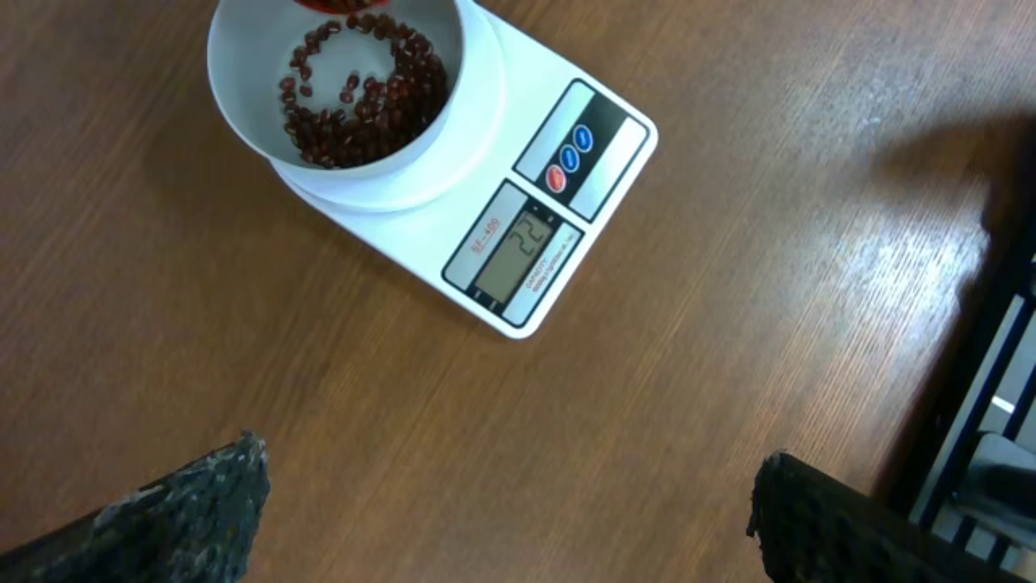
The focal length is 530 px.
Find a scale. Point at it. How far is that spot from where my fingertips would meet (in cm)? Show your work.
Where the fingertips would meet: at (513, 479), depth: about 9.5 cm
Scale: at (488, 217), depth: about 29.9 cm
Ahead = object depth - fingertip depth = 29.9 - 9.5 = 20.4 cm
Right of the fingertips: about -1.7 cm
Down from the fingertips: about -7.6 cm
Distance = sqrt(ahead^2 + right^2 + down^2) = sqrt(20.4^2 + (-1.7)^2 + (-7.6)^2) = 21.8 cm
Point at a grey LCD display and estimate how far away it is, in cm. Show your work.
Location: (526, 237)
Edge pixels: (489, 293), (538, 221)
Apparent span = sqrt((538 - 489)^2 + (293 - 221)^2) = 87 px
True span: about 5.0 cm
Distance = focal length * true span / apparent span = 530 * 5.0 / 87 = 30.5 cm
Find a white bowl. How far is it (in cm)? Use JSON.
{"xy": [261, 26], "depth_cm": 26.5}
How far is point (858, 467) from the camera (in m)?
0.305
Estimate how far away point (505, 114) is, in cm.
30.3
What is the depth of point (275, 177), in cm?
32.4
